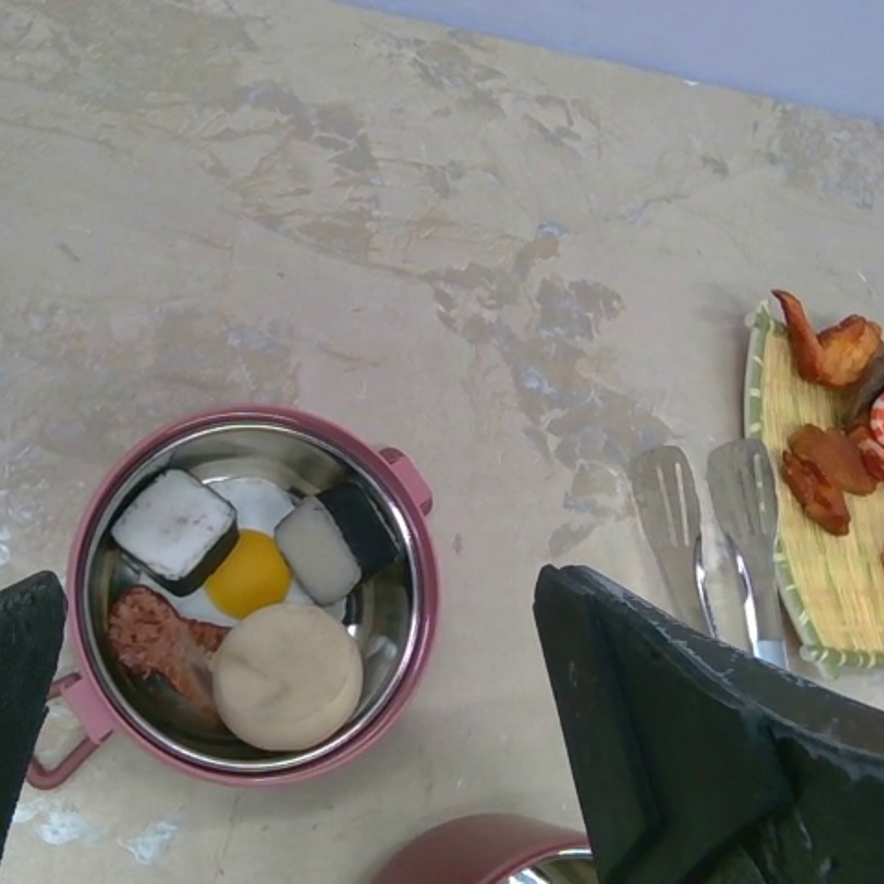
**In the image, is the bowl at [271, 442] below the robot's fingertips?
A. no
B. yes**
A

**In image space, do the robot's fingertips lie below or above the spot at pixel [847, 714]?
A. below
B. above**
B

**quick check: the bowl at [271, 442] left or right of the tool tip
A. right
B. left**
B

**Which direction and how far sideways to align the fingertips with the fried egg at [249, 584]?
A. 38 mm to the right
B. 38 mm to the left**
B

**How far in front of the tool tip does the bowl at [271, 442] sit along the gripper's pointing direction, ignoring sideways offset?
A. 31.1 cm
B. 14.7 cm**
B

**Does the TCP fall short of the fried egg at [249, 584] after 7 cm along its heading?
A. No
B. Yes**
B

